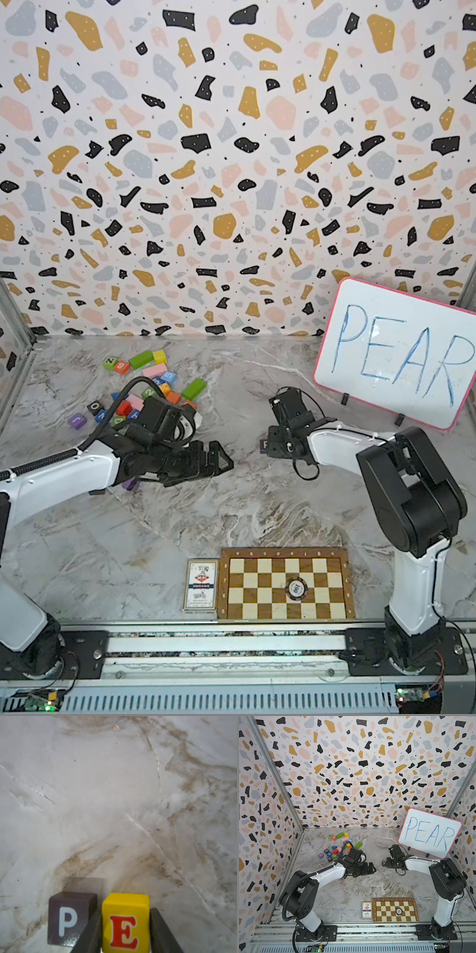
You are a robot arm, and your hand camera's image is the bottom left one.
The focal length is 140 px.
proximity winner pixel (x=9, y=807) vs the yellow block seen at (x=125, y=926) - The yellow block seen at (x=125, y=926)
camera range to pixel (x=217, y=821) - 9.6cm
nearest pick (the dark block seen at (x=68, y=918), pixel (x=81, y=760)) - The dark block seen at (x=68, y=918)
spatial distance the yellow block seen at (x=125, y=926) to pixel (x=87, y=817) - 7.6cm
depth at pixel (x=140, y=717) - 11.4cm
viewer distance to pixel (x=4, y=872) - 12.8cm
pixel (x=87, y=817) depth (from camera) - 11.6cm
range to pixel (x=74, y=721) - 12.6cm
